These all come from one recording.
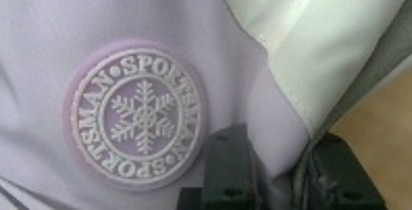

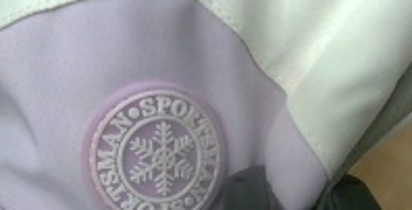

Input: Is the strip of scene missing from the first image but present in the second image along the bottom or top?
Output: Top
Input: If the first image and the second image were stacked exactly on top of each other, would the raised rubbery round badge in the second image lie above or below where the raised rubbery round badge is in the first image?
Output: Below
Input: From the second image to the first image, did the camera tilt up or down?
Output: Down
